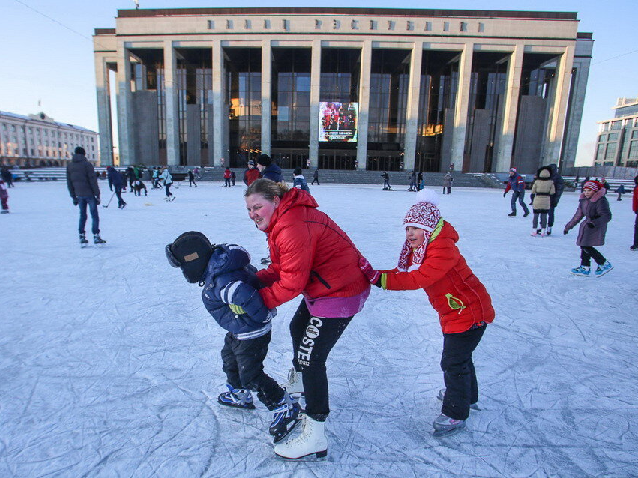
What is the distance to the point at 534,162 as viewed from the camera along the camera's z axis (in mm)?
40544

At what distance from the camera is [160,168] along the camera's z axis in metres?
23.7

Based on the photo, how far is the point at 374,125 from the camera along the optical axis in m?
41.0

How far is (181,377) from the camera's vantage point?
229cm

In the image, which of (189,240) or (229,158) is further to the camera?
(229,158)

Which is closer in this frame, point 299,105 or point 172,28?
point 172,28

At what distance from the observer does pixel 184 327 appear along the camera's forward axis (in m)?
3.04

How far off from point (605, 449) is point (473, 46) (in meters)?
39.6

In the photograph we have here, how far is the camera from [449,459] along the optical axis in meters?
1.76

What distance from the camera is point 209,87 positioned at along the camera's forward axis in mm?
39867

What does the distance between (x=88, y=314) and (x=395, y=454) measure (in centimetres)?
295

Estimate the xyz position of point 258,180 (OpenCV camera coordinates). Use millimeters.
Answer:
(-282, -266, 1611)

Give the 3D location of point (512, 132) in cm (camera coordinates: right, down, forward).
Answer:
(1804, -1002, 3437)

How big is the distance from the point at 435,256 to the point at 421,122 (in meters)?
43.4

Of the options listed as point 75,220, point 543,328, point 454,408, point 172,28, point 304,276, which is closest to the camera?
point 304,276

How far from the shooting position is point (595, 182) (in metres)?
4.93

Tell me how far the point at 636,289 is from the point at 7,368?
6.29 metres

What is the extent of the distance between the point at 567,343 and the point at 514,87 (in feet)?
125

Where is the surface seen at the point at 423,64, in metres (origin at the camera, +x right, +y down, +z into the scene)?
(11.59, -19.44, 40.28)

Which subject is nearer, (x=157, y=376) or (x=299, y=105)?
(x=157, y=376)

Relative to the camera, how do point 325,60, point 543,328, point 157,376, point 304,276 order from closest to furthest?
point 304,276, point 157,376, point 543,328, point 325,60

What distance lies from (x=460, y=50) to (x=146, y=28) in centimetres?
3033

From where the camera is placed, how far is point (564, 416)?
2.11m
